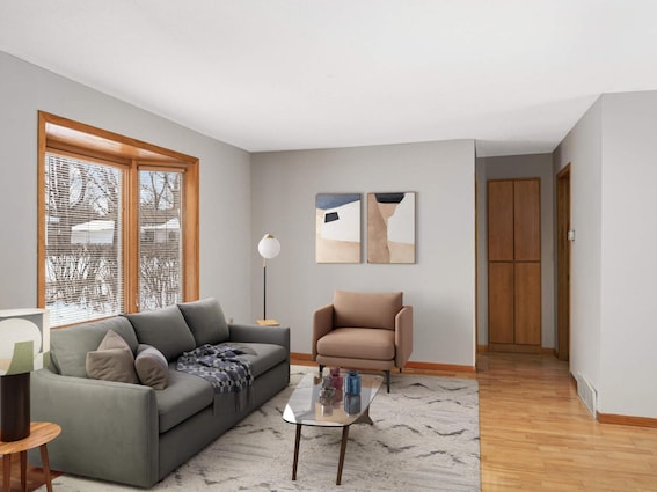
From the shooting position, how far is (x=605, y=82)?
3.55 meters

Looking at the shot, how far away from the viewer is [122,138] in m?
4.01

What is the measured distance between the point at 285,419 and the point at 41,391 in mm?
1458

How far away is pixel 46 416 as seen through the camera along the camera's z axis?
292 cm

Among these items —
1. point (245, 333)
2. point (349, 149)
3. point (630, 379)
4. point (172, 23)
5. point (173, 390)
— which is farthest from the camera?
point (349, 149)

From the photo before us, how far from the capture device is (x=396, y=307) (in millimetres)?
5226

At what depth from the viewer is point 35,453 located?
9.72ft

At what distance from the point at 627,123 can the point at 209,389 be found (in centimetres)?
366

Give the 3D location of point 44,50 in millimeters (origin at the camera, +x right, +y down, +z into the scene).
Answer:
(-1724, -1189, 3008)

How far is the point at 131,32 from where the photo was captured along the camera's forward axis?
2723 mm

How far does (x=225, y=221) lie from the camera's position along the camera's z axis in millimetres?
5605

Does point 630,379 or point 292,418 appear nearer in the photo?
point 292,418

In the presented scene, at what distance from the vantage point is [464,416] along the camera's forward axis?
402cm

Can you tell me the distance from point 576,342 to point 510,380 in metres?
0.77

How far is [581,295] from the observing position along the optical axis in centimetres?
459

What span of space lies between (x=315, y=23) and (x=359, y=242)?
134 inches

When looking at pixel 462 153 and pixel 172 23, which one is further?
pixel 462 153

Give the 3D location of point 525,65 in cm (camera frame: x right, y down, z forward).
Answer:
(127, -117, 321)

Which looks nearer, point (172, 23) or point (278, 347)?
point (172, 23)

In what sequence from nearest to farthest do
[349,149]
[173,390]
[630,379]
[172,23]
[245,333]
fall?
[172,23] < [173,390] < [630,379] < [245,333] < [349,149]

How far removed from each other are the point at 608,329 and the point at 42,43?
4.36m

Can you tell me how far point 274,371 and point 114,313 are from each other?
158 centimetres

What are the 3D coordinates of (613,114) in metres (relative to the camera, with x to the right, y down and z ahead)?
(2.19, -1.02, 3.83)
